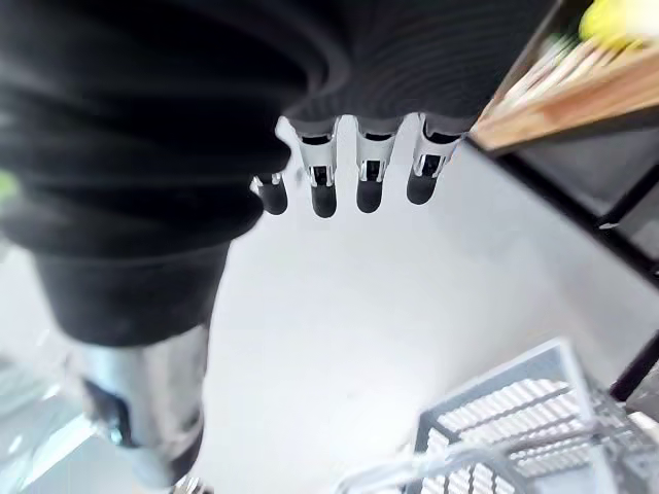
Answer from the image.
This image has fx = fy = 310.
Prompt: Estimate how far the surface at (528, 257) lies from the surface at (185, 406) in the physical scene.
Response: 766 mm

Prompt: Depth reading at the surface at (185, 406)?
Response: 79 mm

Prompt: Along the viewing direction, how far away is the surface at (528, 257)?
Response: 672 mm

Prompt: Need depth of the surface at (383, 344) from the camera.
Response: 686 mm

Prompt: camera to the surface at (511, 287) distance pls
Response: 671 mm

Prompt: What depth does the camera see the surface at (292, 360) at?
Response: 701 mm

Prompt: Could you check if the surface at (359, 323) is closer to the camera than 960 mm? Reply YES or NO.
Response: YES

Prompt: In this picture, how far from the camera is the surface at (367, 91)?
Response: 71 mm

